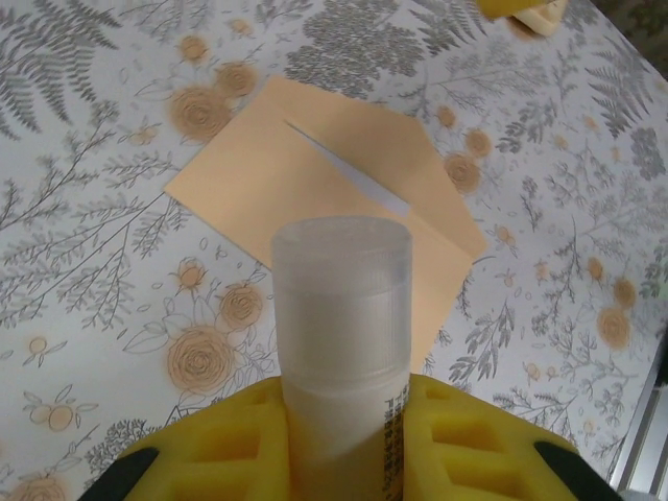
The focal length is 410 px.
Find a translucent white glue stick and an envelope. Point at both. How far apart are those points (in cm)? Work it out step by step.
Translucent white glue stick: at (341, 268), depth ≈ 6.2 cm
Envelope: at (265, 174), depth ≈ 29.7 cm
Difference in the image plane ≈ 7.9 cm
Depth difference = 29.7 − 6.2 = 23.5 cm
Straight-line distance = √(difference in the image plane² + depth difference²) = √(7.9² + 23.5²) = 24.8 cm
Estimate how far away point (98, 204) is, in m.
0.257
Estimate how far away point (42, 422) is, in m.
0.219
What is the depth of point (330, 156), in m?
0.320
